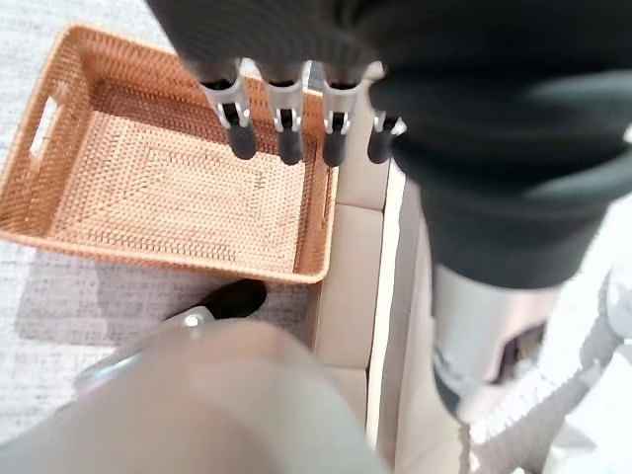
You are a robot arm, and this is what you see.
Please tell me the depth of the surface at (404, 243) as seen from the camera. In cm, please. Maybe 45.1 centimeters.
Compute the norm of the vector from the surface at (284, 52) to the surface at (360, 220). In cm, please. Roughly 40.6 centimeters.
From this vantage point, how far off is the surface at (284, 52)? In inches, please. About 2.8 inches.
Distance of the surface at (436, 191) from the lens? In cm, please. The surface at (436, 191) sits about 6.4 centimeters away.
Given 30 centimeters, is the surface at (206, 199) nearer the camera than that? No.
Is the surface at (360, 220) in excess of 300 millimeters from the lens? Yes.
